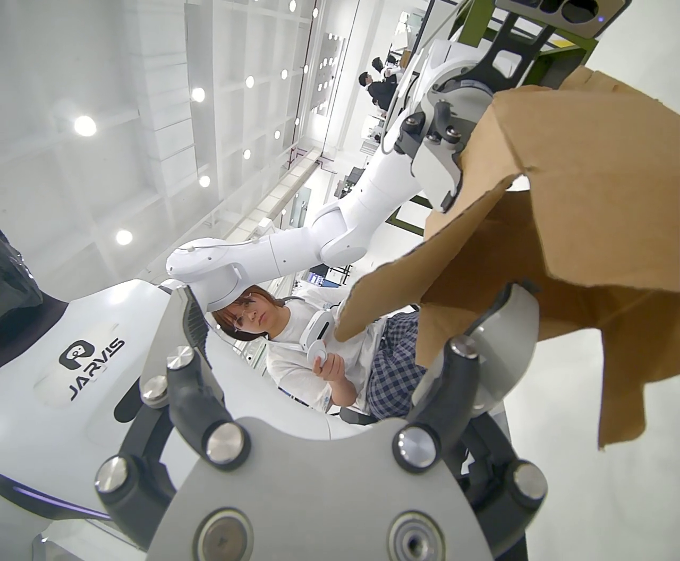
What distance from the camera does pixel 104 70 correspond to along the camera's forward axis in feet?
9.737

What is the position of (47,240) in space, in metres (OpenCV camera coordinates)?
(-3.685, -0.419, 3.110)

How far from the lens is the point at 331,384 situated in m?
0.827

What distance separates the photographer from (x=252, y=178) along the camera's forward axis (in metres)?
5.808

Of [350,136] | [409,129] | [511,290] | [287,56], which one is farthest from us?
[350,136]

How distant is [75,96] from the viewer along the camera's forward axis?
2825mm

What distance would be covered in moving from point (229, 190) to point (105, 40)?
9.559ft

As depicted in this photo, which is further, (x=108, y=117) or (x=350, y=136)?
(x=350, y=136)

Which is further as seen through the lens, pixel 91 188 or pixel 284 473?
pixel 91 188

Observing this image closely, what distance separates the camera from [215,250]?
48.3 centimetres

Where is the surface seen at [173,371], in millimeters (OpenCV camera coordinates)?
(-46, 29, 74)

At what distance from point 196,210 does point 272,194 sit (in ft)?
6.615

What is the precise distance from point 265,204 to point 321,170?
5.680 feet

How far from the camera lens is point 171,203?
440.2 centimetres

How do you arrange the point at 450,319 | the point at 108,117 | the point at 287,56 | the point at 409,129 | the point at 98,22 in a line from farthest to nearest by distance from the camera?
1. the point at 287,56
2. the point at 108,117
3. the point at 98,22
4. the point at 409,129
5. the point at 450,319

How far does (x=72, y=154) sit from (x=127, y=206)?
0.969 meters

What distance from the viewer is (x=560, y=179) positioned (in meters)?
0.070

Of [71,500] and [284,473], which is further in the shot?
[71,500]

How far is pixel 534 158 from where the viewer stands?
75 millimetres

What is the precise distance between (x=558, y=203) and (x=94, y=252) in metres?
5.071

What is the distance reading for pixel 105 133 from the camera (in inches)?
129.67

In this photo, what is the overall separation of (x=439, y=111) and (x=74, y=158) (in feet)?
15.341

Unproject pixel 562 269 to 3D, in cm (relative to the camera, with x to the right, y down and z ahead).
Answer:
(6.4, -0.1, 6.5)
